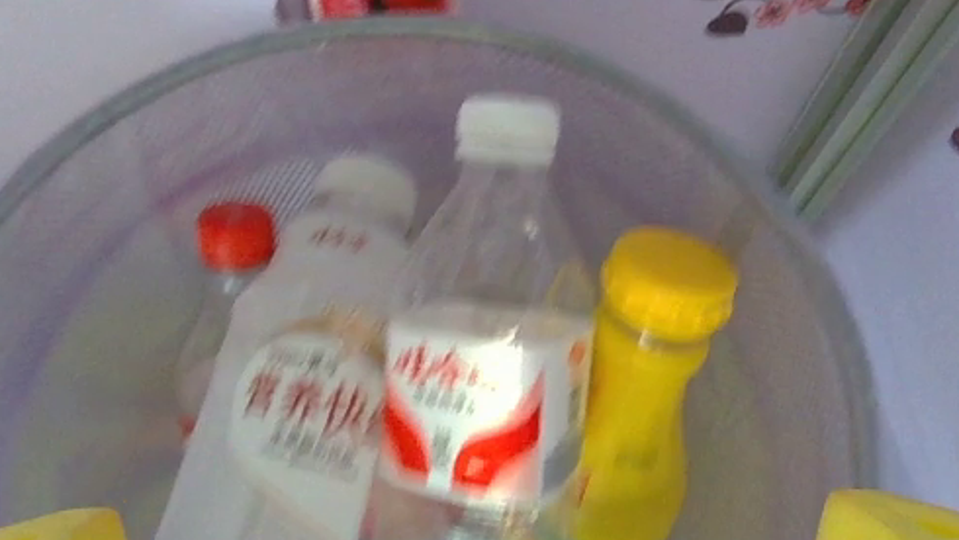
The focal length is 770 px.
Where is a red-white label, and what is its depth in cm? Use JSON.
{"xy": [482, 413], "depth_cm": 21.6}
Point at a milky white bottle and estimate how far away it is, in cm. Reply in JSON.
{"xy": [296, 454], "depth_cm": 23.3}
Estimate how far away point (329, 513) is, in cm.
23.1
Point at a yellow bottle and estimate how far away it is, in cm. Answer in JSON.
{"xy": [648, 435], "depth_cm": 25.5}
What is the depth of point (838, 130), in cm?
45.4
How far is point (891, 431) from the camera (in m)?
0.479
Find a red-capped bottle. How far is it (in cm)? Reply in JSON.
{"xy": [231, 237], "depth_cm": 29.3}
